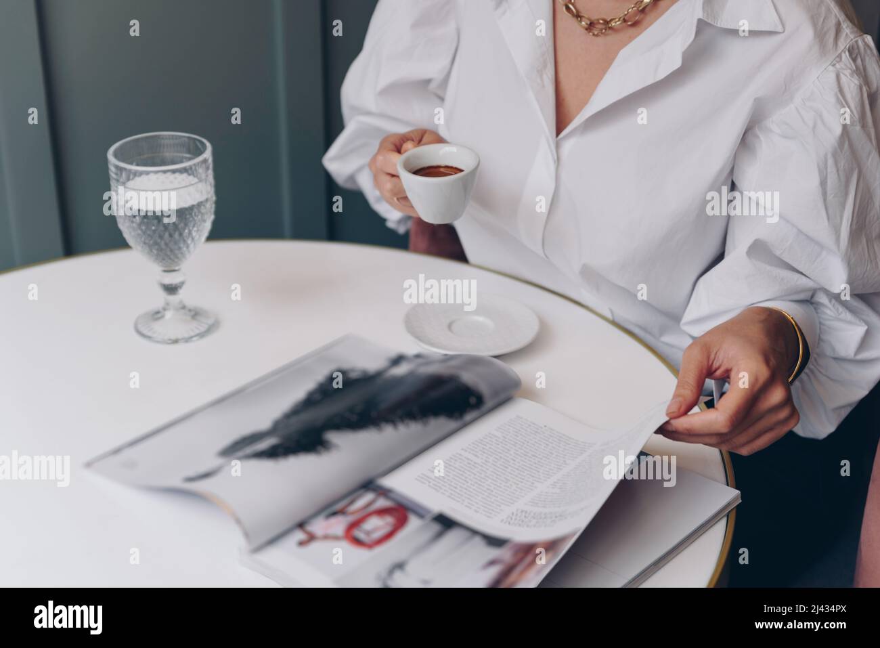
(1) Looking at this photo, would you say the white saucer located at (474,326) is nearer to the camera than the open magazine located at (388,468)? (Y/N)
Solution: N.
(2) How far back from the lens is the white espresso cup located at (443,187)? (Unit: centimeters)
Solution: Depth: 121.8 centimeters.
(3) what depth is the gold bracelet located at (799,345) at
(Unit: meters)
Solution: About 1.222 meters.
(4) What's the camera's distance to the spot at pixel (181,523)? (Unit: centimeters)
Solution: Estimated at 102.0 centimeters.
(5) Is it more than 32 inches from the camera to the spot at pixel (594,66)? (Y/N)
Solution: Y.
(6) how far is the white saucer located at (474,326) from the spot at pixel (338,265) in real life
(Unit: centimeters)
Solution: Just about 18.1 centimeters.
